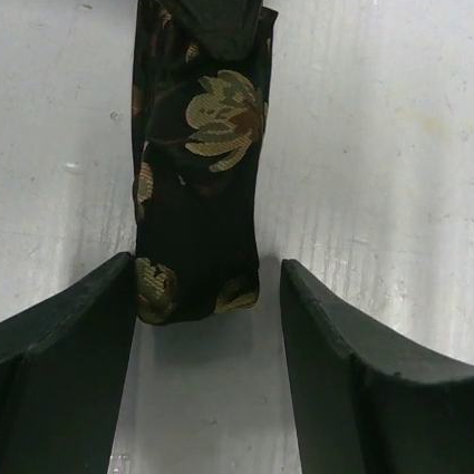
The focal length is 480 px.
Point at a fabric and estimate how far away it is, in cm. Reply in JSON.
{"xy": [197, 94], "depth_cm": 12.7}
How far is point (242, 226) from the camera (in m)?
0.129
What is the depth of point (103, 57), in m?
0.158
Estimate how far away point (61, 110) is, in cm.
15.5
